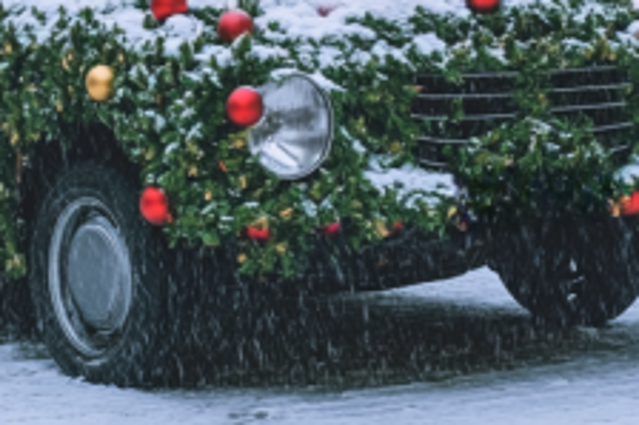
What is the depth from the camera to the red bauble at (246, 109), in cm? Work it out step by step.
Edges: (244, 85), (244, 128)
Real size across the line of sight: about 12.5 cm
Size in pixels = 128 - 85 = 43 px
Focal length: about 2320 px
Depth = focal length * real size / size in pixels = 2320 * 12.5 / 43 = 674.4 cm
